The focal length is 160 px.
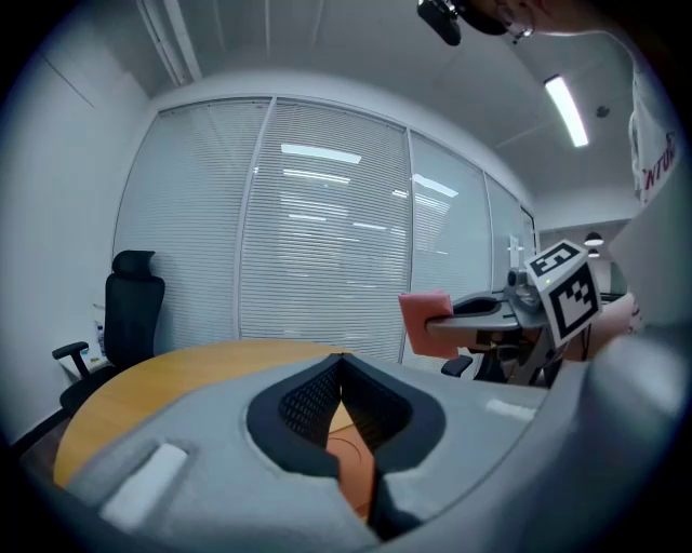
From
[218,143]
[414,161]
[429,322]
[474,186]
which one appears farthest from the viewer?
[474,186]

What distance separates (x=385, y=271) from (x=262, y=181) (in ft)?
3.118

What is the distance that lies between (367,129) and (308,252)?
1.065 meters

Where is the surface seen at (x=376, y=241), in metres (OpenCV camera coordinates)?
(0.206, -0.214, 1.028)

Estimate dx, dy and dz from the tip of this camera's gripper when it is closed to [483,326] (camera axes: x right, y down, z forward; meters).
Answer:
(0.130, -0.001, 0.020)

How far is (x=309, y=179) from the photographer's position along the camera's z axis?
0.912 m

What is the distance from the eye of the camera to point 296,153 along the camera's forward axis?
34.87 inches

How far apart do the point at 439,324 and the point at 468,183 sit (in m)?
1.891

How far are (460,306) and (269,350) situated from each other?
0.738 meters

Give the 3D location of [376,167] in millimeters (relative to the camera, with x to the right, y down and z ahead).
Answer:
(226, -755, 1024)

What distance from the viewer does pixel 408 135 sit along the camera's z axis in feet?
3.527

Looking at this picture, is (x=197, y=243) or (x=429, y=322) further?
(x=197, y=243)

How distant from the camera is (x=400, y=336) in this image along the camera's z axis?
1.086 metres

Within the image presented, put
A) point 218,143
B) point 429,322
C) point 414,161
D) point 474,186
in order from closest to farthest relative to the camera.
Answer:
point 429,322
point 218,143
point 414,161
point 474,186

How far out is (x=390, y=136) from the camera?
1057 millimetres

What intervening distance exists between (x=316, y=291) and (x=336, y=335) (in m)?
0.305

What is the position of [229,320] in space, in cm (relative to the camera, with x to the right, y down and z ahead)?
(-67.2, 26.8, 82.5)

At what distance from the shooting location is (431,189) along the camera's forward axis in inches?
45.15

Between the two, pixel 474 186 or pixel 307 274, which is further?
pixel 474 186

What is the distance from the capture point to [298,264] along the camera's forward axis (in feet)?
2.983

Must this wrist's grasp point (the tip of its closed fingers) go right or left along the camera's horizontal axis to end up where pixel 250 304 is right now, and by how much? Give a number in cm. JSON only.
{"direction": "left", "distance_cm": 54.1}

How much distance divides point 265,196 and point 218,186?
321mm

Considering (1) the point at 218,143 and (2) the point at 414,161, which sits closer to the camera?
(1) the point at 218,143

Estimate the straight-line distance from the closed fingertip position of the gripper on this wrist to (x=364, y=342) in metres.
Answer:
0.998

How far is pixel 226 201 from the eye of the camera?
0.802m

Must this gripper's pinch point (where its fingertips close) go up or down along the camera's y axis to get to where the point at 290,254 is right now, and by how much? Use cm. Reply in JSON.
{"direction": "up", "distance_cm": 16.8}

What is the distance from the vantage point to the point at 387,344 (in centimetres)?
106.1
